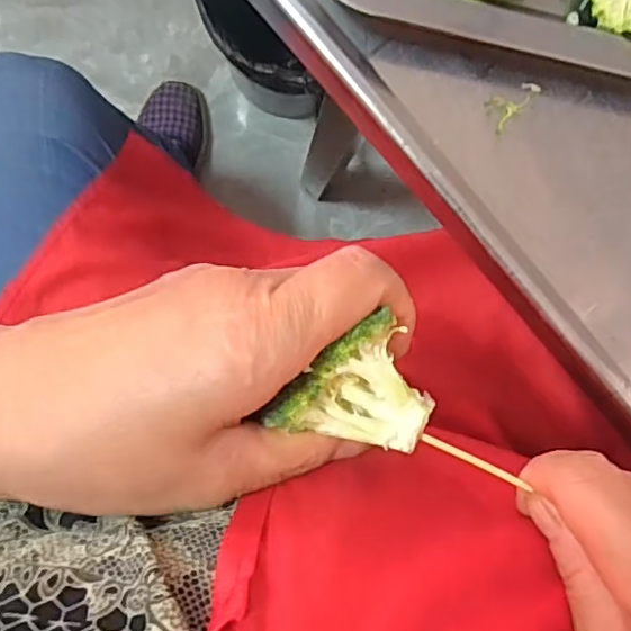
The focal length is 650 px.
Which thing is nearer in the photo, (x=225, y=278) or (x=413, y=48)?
(x=225, y=278)

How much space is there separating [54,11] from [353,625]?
3.256 feet

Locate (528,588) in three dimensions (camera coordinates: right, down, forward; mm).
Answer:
(64, 82, 188)

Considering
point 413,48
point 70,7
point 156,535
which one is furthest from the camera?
point 70,7

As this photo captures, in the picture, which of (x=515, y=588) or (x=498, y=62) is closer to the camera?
(x=515, y=588)

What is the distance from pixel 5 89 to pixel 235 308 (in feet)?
1.26

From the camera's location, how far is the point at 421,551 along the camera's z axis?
0.18m

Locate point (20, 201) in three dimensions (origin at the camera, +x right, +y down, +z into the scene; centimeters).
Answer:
(-19.3, -7.4, 45.5)

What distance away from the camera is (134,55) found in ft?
3.08

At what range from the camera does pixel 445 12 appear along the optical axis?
0.754ft

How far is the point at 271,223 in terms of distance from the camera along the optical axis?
994 millimetres

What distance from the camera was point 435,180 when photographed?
24.0 cm

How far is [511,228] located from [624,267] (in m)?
0.05

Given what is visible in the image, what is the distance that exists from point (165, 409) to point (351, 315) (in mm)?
55

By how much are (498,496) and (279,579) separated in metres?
0.09

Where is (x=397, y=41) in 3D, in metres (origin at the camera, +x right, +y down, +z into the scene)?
(0.031, -0.100, 0.239)

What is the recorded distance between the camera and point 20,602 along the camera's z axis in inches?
6.07

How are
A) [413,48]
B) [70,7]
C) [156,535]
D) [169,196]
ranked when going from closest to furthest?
1. [156,535]
2. [413,48]
3. [169,196]
4. [70,7]

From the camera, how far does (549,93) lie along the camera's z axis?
0.24 m

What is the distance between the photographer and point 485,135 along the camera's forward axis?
0.24 meters

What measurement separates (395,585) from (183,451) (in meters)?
0.07

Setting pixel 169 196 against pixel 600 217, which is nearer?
pixel 600 217

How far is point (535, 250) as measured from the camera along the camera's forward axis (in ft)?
0.80
